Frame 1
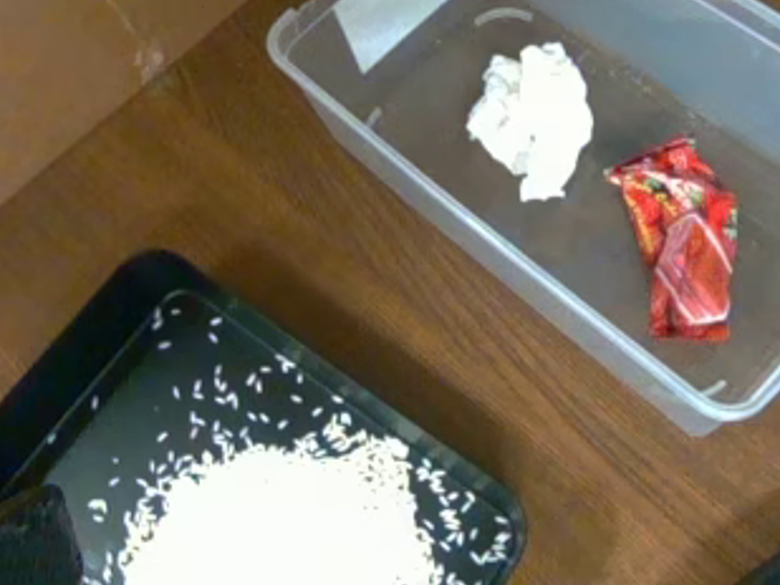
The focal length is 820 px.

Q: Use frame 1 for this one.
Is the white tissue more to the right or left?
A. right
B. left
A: A
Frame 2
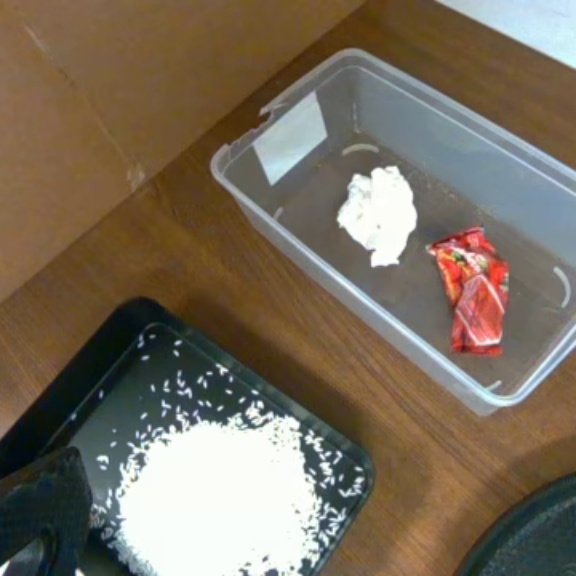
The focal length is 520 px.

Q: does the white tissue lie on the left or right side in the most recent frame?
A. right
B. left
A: A
